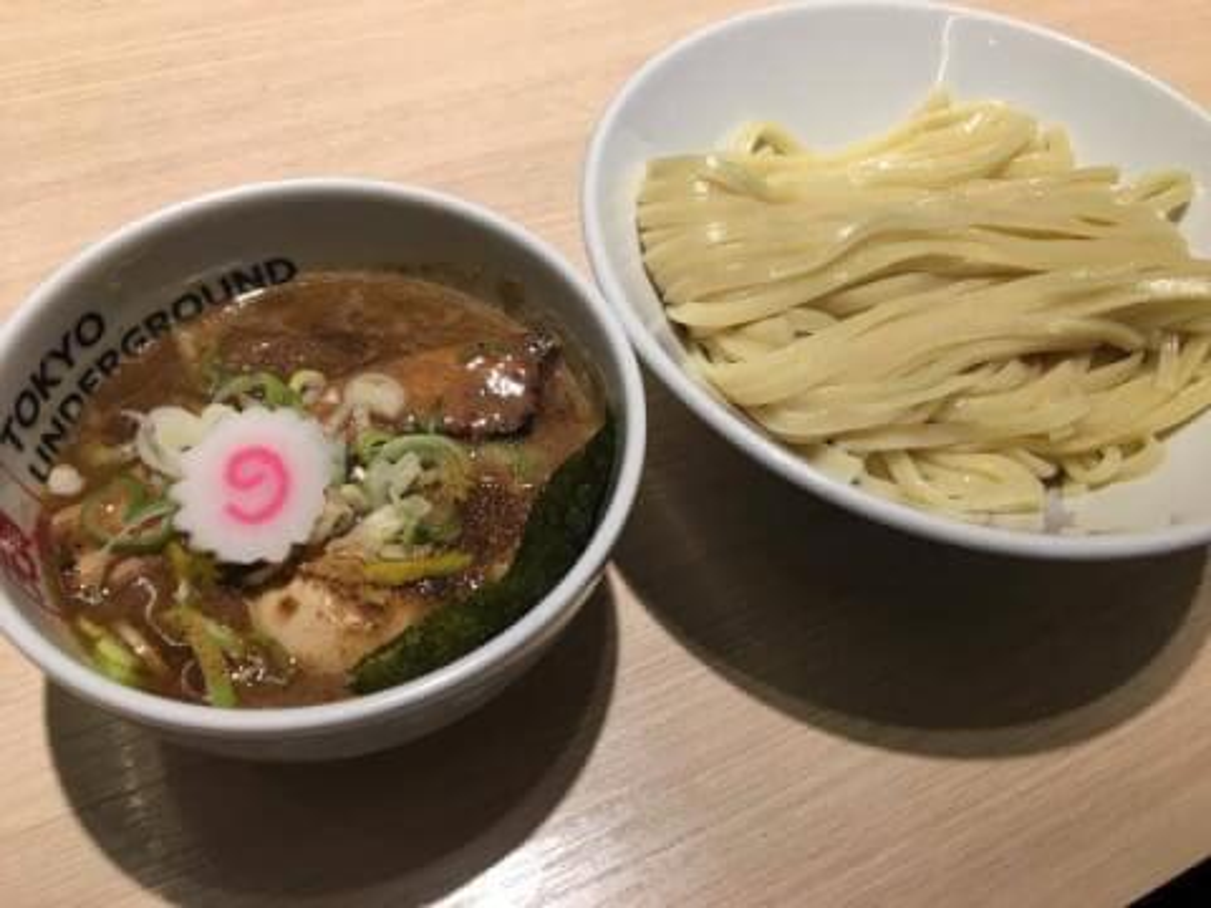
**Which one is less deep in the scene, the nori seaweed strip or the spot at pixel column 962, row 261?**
The nori seaweed strip, it seems.

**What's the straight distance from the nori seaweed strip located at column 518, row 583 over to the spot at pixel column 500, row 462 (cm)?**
Estimated: 4.9 cm.

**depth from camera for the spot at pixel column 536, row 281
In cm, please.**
45.1 cm from the camera.

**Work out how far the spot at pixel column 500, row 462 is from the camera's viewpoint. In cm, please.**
It's roughly 45.3 cm from the lens.

